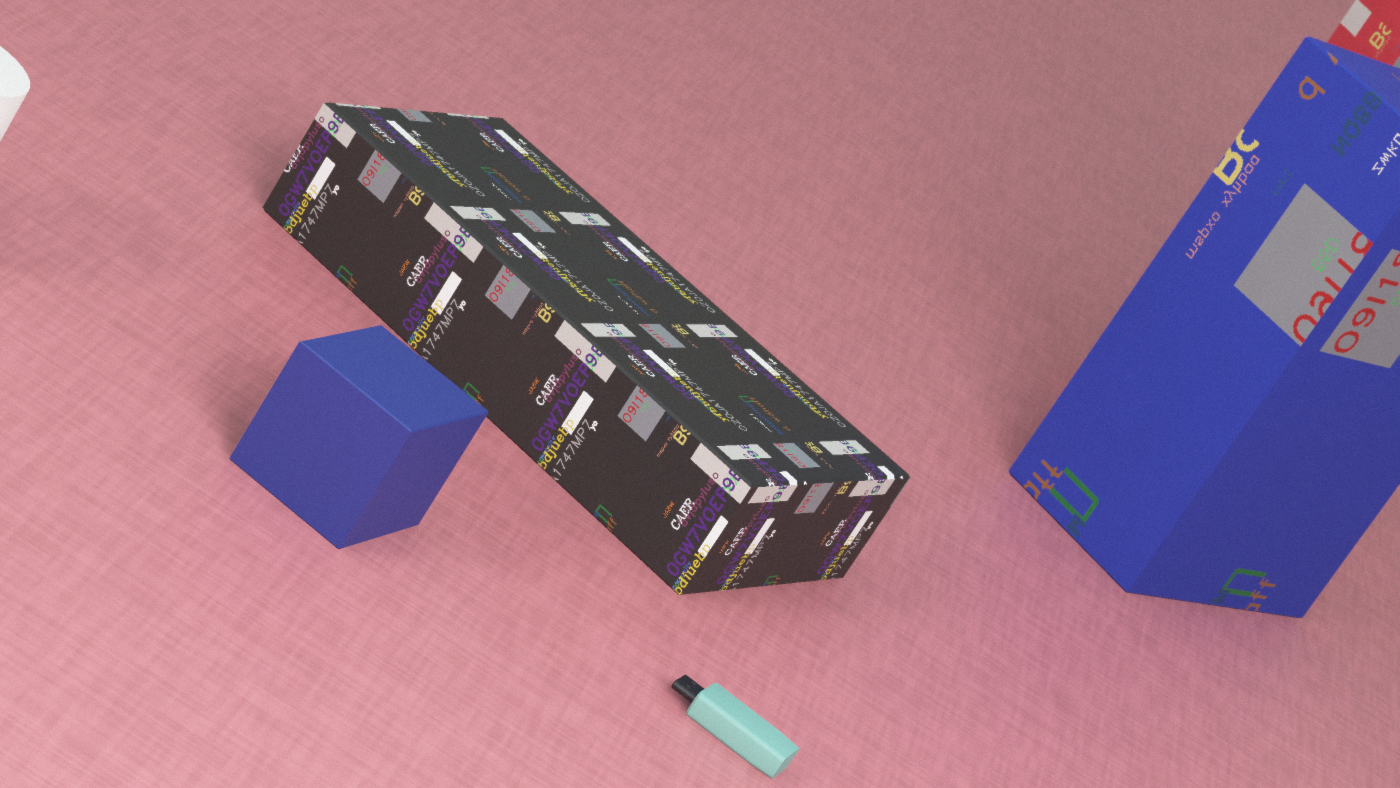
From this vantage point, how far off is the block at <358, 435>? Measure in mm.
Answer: ~906 mm
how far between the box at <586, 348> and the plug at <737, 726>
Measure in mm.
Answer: ~128 mm
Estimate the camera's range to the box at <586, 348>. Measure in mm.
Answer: ~1015 mm
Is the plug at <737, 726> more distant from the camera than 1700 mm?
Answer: no
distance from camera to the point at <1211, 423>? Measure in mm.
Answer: ~1182 mm
